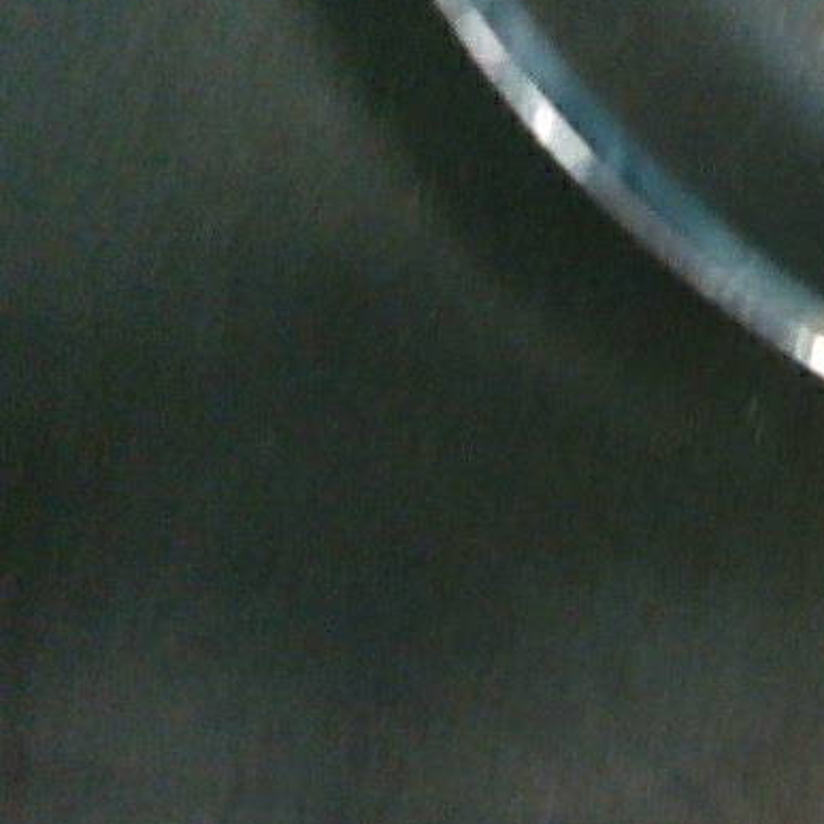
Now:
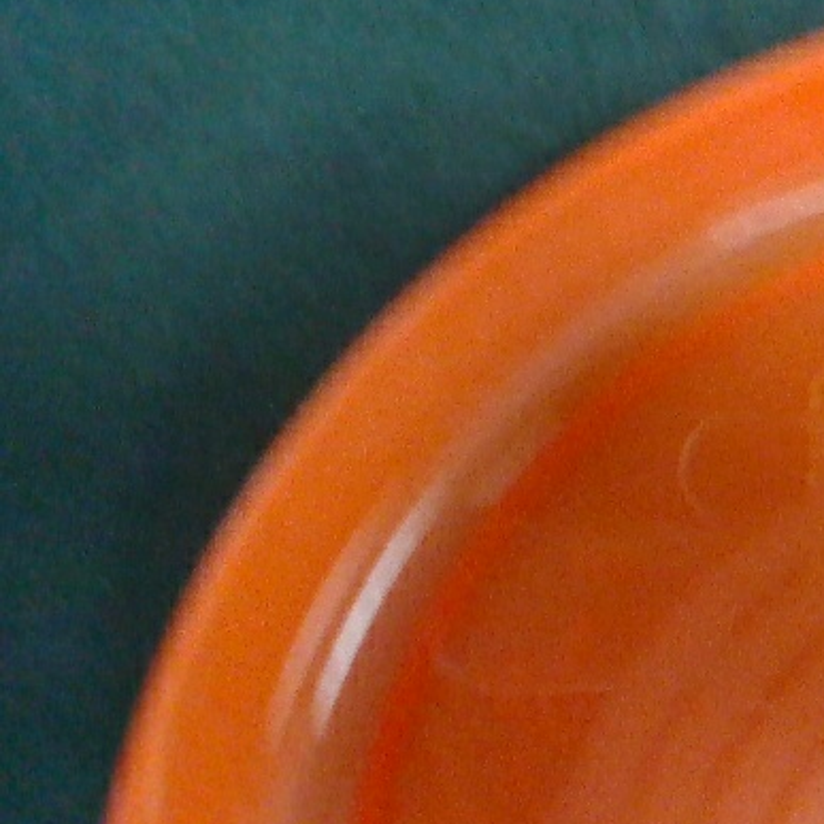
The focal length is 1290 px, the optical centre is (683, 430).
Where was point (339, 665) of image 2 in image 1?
out of view
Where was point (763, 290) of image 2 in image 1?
out of view
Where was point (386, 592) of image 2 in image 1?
out of view
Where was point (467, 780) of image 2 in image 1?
out of view
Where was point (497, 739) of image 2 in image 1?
out of view
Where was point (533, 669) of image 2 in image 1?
out of view
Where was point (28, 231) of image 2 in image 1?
out of view
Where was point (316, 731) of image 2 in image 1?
out of view
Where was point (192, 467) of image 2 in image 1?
out of view
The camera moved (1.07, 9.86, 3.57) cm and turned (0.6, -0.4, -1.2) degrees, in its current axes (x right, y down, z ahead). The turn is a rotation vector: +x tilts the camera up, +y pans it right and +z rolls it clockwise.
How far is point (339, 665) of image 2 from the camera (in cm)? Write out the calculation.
Match in image 1: out of view, so can't triangulate
Depth by eye ≈ 12.5 cm
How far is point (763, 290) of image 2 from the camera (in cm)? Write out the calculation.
Match in image 1: out of view, so can't triangulate
Depth by eye ≈ 13.0 cm
